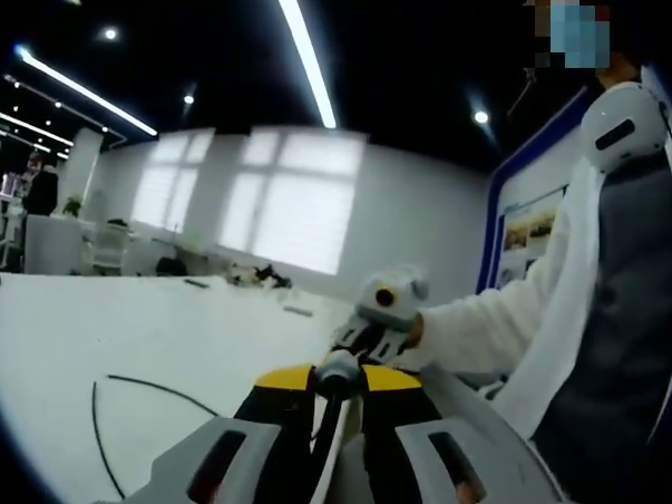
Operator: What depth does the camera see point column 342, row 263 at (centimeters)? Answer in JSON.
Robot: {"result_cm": 255.7}
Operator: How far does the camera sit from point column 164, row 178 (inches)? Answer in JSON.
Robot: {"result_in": 114.3}
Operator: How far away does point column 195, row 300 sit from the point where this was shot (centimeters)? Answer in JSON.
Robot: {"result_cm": 97.2}
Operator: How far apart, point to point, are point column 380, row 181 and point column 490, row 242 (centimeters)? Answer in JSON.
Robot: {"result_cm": 144.9}
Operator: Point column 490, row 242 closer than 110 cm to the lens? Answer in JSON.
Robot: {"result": false}
